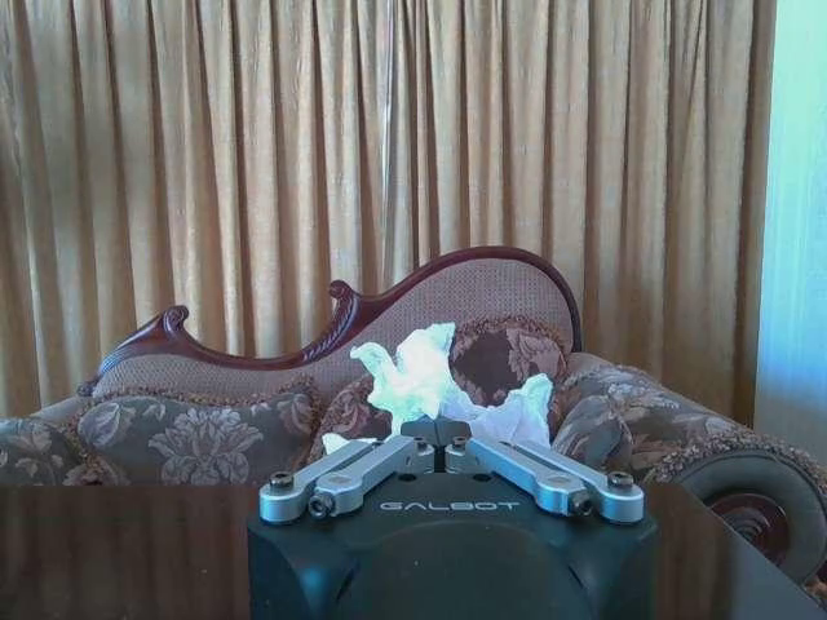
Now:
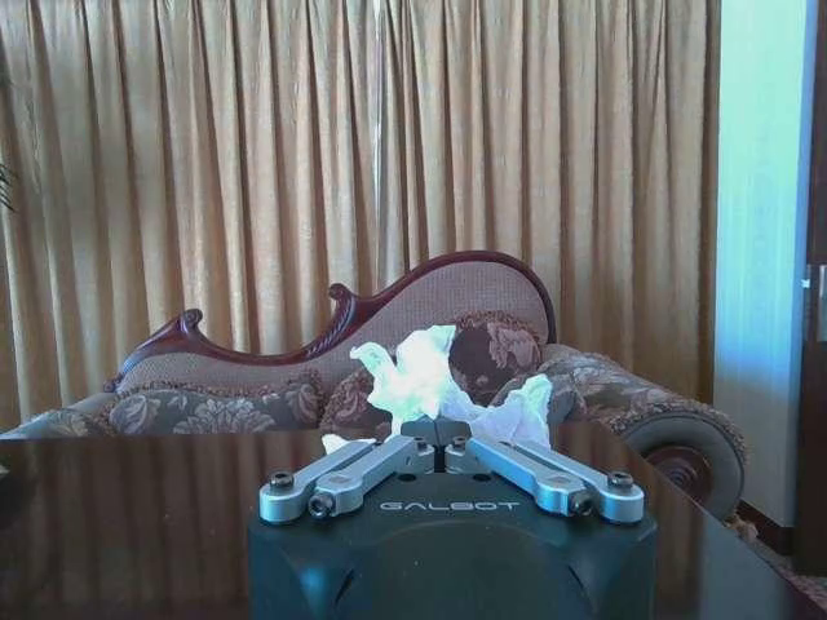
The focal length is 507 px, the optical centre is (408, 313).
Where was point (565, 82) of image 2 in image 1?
[594, 62]
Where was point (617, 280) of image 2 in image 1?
[645, 282]
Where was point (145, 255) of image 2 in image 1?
[132, 245]
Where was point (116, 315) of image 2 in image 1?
[101, 310]
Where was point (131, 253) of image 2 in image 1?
[117, 243]
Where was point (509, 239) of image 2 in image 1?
[529, 235]
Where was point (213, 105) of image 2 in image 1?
[208, 82]
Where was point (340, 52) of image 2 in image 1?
[347, 26]
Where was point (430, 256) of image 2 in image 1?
[442, 252]
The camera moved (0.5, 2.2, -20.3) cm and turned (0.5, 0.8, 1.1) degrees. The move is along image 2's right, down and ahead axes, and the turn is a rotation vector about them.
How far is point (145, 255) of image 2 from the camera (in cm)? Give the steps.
Match in image 1: (132, 245)
Lens distortion: small
Without the rotation = (132, 245) rotated by (-0.5, -0.8, -1.1) degrees = (122, 254)
Parallax in x = 122 − 145 = -23 px
Pixels from centre = 122 − 408 = -286 px
Depth = (focal length × move right − pixels from centre × move ahead) ÷ parallax = (507 × 0.5 − (-286) × (-20.3)) ÷ (-23) = (253.5 − 5805.8) ÷ (-23) = -5552.3 ÷ (-23) = 241.4 cm
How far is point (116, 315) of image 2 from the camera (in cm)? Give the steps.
Match in image 1: (101, 310)
Lens distortion: small
Without the rotation = (101, 310) rotated by (-0.5, -0.8, -1.1) degrees = (91, 320)
Parallax in x = 91 − 116 = -25 px
Pixels from centre = 91 − 408 = -317 px
Depth = (focal length × move right − pixels from centre × move ahead) ÷ parallax = (507 × 0.5 − (-317) × (-20.3)) ÷ (-25) = (253.5 − 6435.1) ÷ (-25) = -6181.6 ÷ (-25) = 247.3 cm
